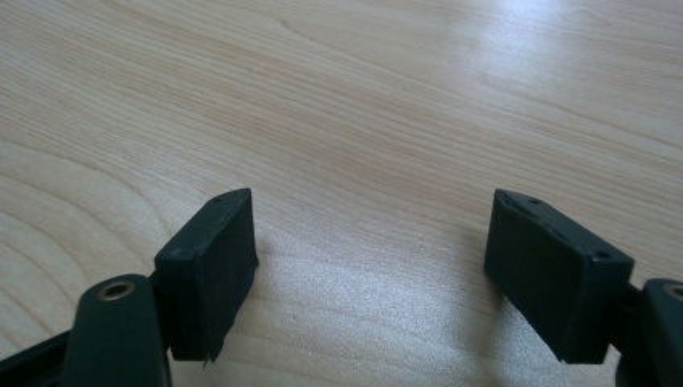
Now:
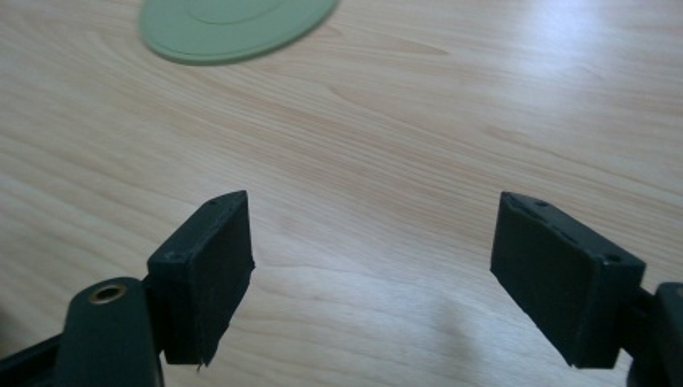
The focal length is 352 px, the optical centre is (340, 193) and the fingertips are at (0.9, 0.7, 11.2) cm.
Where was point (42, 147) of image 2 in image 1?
out of view
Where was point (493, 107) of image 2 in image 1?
[487, 52]
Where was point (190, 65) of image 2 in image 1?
out of view
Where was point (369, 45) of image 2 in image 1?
out of view
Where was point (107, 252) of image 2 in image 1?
out of view
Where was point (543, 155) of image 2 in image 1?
[547, 109]
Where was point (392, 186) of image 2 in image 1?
[358, 142]
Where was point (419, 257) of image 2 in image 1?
[395, 235]
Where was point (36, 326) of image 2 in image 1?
out of view
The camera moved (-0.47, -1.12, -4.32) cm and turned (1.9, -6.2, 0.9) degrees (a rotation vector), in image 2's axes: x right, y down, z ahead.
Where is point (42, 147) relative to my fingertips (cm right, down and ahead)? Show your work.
Match in image 1: out of view, so can't triangulate
Estimated depth ≈ 21.2 cm
Right of the camera ≈ -18.2 cm
Down from the camera ≈ -2.8 cm
Offset = (right, down, depth) − fingertips = (-18.2, -2.8, 21.2) − (0.9, 0.7, 11.2) = (-19.1, -3.5, 10.0) cm
Between the fingers? no
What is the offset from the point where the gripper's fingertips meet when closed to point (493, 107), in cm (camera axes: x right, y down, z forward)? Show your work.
Match in image 1: (487, 52)
Lens distortion: small
Without the rotation = (487, 52) rotated by (-1.9, 6.2, -0.9) degrees = (529, 56)
Parallax in y = 56 − 107 = -51 px
Pixels from centre = 56 − 193 = -137 px
Depth = (focal length × move down − pixels from centre × move ahead) ÷ parallax = (352 × (-1.12) − (-137) × (-4.32)) ÷ (-51) = (-394.24 − 591.84) ÷ (-51) = -986.08 ÷ (-51) = 19.3 cm
Right of the camera = (x − centre x) × depth ÷ focal length = (493 − 340) × 19.3 ÷ 352 = 8.4 cm
Down from the camera = (y − centre y) × depth ÷ focal length = (107 − 193) × 19.3 ÷ 352 = -4.7 cm
Offset = (right, down, depth) − fingertips = (8.4, -4.7, 19.3) − (0.9, 0.7, 11.2) = (7.5, -5.4, 8.1) cm
Between the fingers? no
